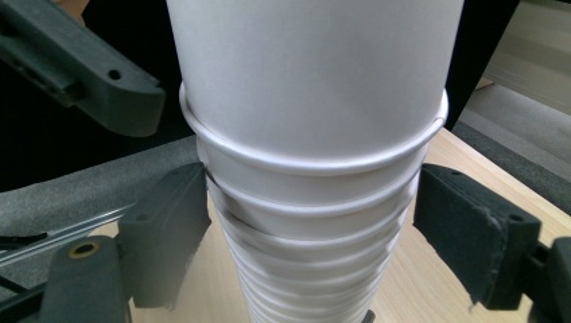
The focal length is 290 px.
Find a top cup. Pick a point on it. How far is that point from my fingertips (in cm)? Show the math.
Where the fingertips would meet: pixel (308, 178), depth ~ 11.2 cm
Top cup: pixel (314, 76), depth ~ 5.7 cm
Forward = object depth - fingertip depth = 5.7 - 11.2 = -5.5 cm
Right of the fingertips ~ -0.3 cm
Down from the fingertips ~ -2.3 cm
Distance = sqrt(forward**2 + right**2 + down**2) = sqrt((-5.5)**2 + (-0.3)**2 + (-2.3)**2) = 6.0 cm
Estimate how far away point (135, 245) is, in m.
0.07
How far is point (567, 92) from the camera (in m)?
1.13
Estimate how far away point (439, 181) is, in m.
0.09
